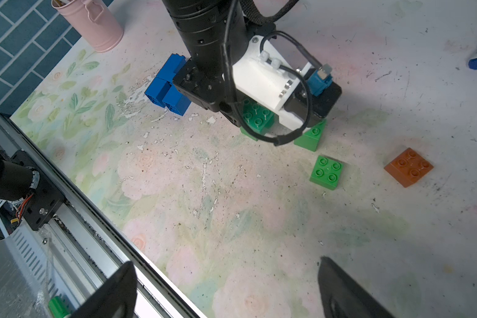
**With x increasing rightward in the image, would sorting the list [the orange square brick at pixel (408, 167), the green square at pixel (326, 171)] by descending x leave it unchanged?**
yes

**Which way in the image would the green square need to slide to cover the orange square brick at pixel (408, 167), left or right?**
right

